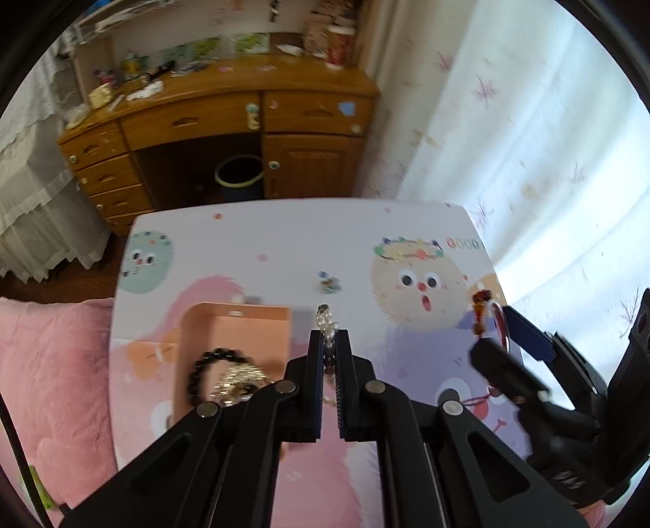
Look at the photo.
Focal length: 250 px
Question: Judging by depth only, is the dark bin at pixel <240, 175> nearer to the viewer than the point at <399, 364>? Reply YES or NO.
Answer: NO

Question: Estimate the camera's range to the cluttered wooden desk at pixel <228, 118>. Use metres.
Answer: ~0.607 metres

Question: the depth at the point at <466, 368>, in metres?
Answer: ~0.312 metres

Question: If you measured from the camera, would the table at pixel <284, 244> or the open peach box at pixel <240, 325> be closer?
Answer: The open peach box

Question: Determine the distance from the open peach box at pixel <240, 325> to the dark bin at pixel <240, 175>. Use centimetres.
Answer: ~98.3 centimetres

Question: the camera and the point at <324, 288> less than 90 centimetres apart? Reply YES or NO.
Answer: YES

